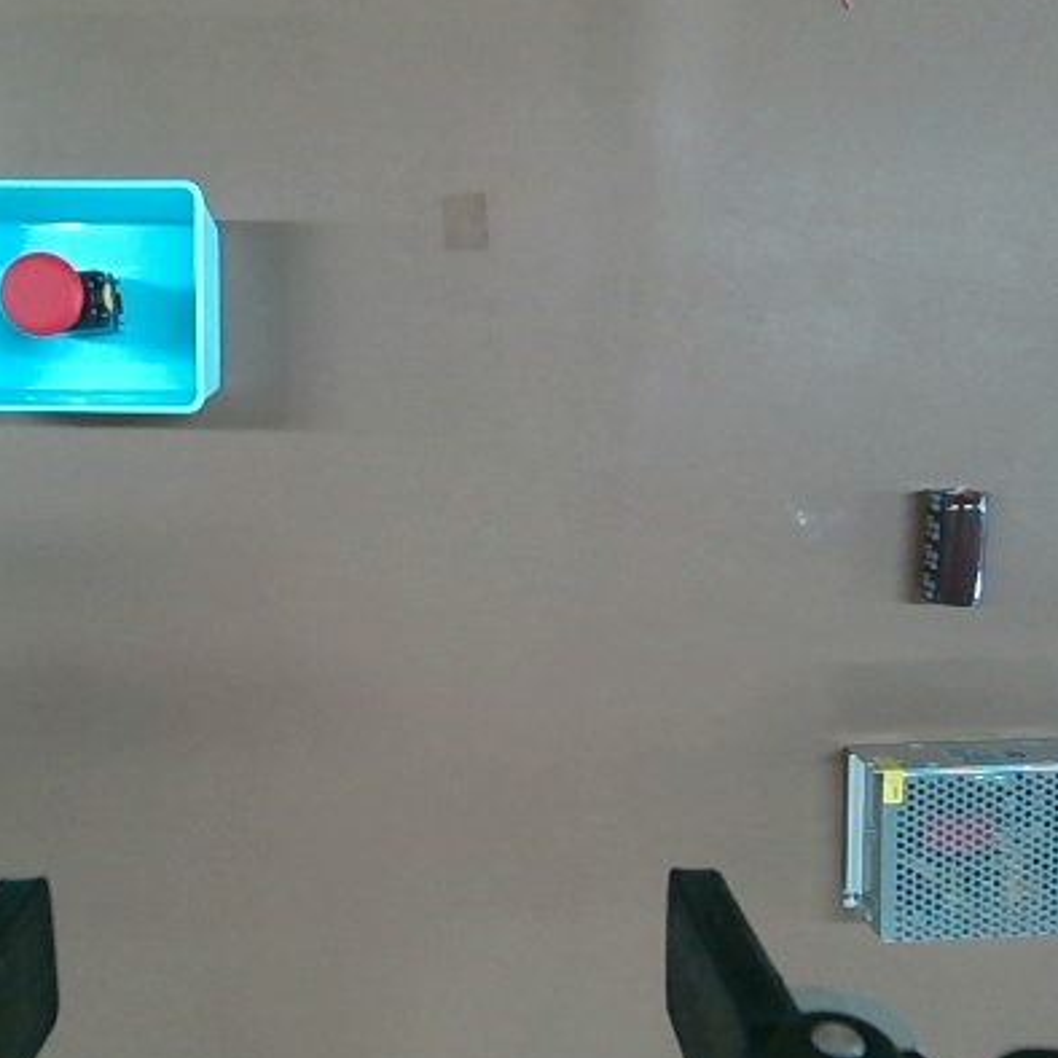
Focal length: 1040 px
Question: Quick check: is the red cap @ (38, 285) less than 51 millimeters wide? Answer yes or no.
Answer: Yes.

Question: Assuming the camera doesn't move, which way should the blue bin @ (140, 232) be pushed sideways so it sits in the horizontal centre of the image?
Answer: Right.

